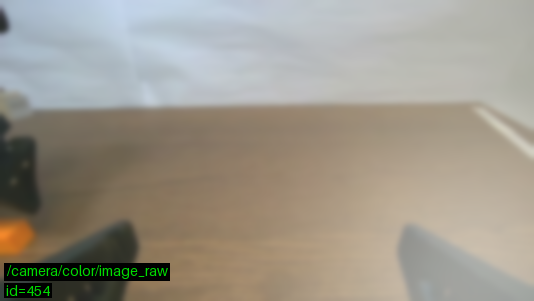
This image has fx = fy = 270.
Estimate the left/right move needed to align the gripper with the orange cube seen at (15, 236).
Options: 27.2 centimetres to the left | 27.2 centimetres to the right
27.2 centimetres to the left
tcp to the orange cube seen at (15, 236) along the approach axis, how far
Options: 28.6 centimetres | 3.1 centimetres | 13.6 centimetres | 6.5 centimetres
13.6 centimetres
